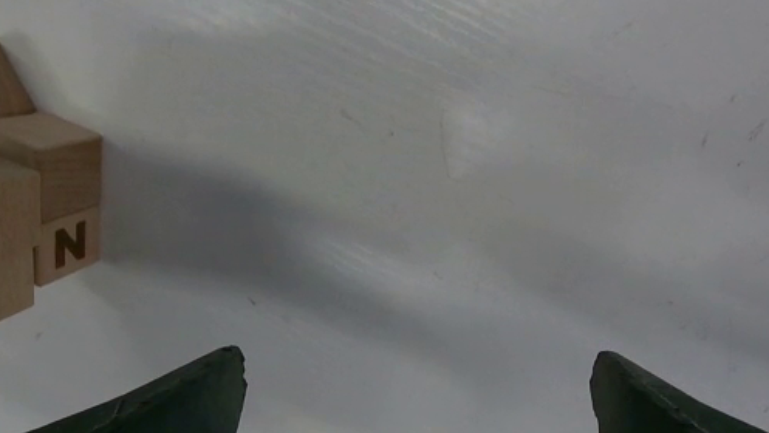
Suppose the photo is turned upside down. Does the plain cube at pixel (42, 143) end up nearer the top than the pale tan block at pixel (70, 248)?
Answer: No
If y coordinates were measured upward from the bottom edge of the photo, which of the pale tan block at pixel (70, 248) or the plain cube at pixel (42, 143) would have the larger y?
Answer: The plain cube
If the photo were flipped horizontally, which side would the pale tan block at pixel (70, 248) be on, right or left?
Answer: Right
